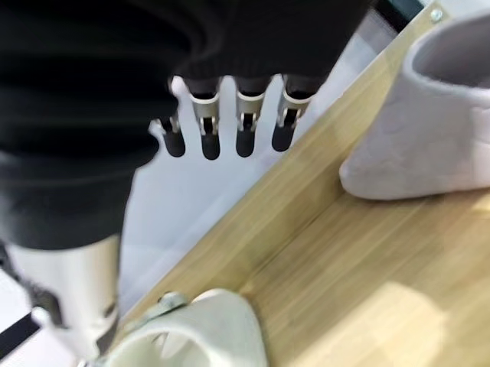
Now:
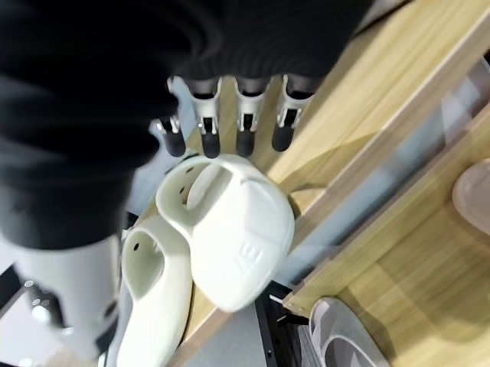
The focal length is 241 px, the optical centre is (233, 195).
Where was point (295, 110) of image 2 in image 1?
on the gripper
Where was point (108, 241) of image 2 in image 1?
on the gripper
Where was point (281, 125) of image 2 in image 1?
on the gripper
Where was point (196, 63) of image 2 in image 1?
on the gripper
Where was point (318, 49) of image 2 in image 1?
on the gripper
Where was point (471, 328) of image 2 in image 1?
out of view
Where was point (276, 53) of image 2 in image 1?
on the gripper
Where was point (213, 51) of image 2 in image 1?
on the gripper
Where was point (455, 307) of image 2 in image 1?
out of view
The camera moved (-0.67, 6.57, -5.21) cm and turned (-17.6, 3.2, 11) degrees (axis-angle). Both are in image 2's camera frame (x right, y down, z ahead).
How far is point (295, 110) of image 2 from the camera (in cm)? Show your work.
Match in image 1: it moves with the camera, so can't triangulate
Depth by eye ≈ 11.7 cm
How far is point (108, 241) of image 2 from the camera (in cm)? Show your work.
Match in image 1: it moves with the camera, so can't triangulate
Depth by eye ≈ 6.5 cm
